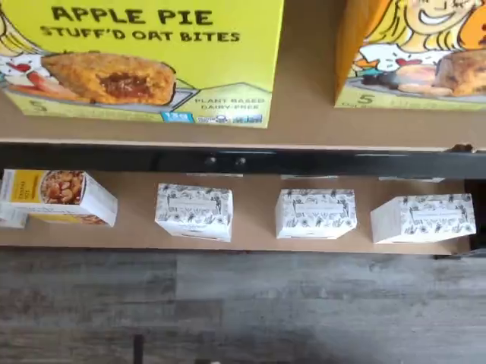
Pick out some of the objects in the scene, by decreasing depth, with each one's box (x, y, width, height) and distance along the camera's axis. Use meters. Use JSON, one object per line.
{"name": "yellow and white box", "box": [0, 202, 28, 27], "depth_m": 0.871}
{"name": "white floral box", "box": [155, 184, 78, 58], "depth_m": 0.755}
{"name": "white floral box", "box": [276, 190, 81, 49], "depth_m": 0.753}
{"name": "white floral box", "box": [371, 194, 105, 49], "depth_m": 0.749}
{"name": "yellow and white box", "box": [0, 169, 118, 58], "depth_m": 0.740}
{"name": "yellow and white box", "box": [336, 0, 150, 111], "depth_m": 0.231}
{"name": "yellow and white box", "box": [0, 0, 284, 128], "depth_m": 0.221}

